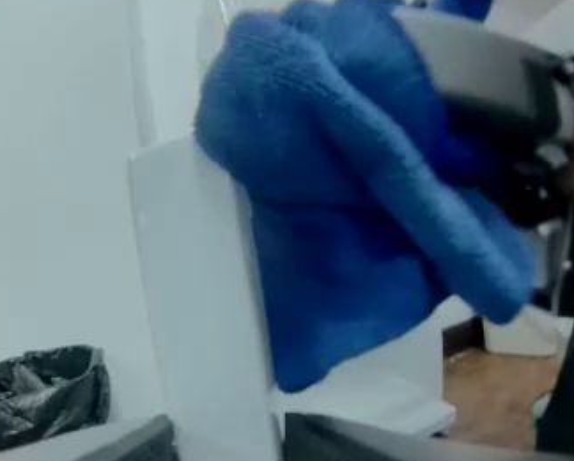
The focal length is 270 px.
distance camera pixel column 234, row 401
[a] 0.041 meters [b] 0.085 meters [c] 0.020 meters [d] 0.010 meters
b
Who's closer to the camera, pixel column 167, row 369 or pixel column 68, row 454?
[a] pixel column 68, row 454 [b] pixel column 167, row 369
a
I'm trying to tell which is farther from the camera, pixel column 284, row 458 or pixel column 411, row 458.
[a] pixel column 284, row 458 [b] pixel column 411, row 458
a
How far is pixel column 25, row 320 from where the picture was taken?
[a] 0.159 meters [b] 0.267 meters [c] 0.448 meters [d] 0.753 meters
b
